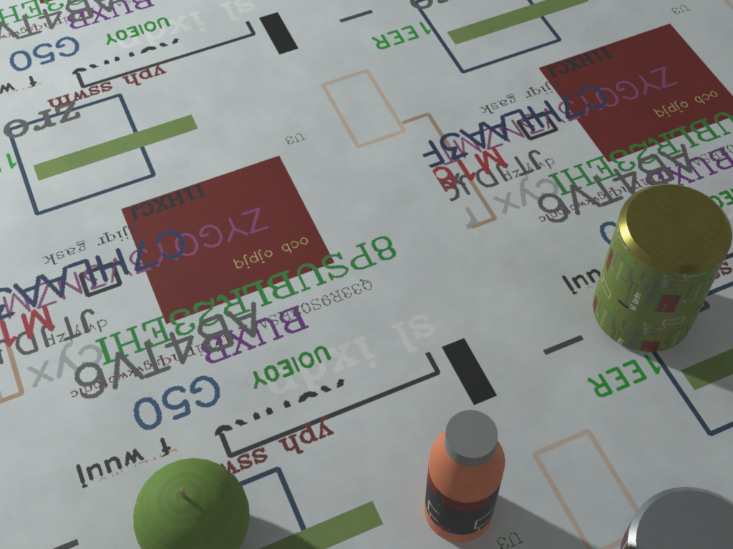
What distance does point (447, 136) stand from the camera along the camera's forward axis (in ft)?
2.890

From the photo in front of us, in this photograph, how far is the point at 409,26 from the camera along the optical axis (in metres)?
0.954

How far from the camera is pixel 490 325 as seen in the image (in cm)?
77.8

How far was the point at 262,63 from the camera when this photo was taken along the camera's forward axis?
3.052 ft

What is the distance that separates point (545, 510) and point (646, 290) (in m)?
0.162

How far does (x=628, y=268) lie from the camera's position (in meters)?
0.698

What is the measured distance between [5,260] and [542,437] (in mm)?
429

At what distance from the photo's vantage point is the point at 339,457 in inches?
28.37

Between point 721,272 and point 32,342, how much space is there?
52.0cm

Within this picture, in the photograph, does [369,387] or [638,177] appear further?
[638,177]

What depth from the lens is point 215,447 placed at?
72.6cm

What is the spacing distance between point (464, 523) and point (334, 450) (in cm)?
11.2

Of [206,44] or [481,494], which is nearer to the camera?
[481,494]

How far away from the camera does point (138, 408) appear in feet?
2.436

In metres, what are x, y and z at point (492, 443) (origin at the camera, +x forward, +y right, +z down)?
(0.597, 0.071, 0.096)

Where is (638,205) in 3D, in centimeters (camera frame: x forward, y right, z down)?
(70.1, 18.1, -4.6)

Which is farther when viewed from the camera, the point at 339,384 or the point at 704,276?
the point at 339,384

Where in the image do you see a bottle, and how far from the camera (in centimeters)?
(464, 477), 61.1 centimeters
